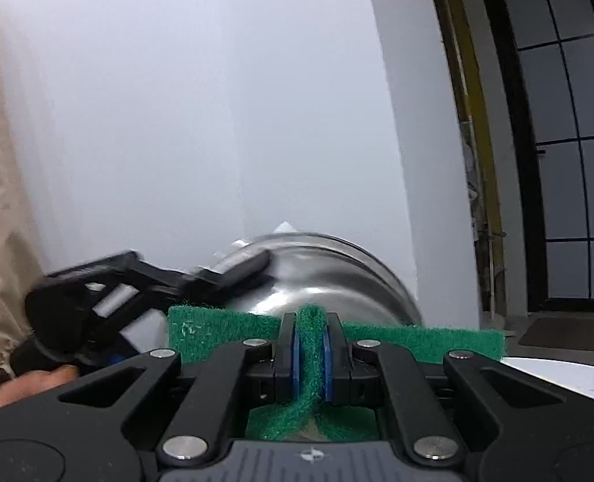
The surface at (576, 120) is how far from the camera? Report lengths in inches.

~72.5 inches

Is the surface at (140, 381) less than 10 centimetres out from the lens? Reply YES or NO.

YES

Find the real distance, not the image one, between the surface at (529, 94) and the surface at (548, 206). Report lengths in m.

~0.631 metres

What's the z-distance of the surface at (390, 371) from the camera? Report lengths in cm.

~8.3 centimetres

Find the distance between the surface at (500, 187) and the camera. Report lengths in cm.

~221.0 centimetres

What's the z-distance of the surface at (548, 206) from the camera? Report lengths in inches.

~81.3 inches

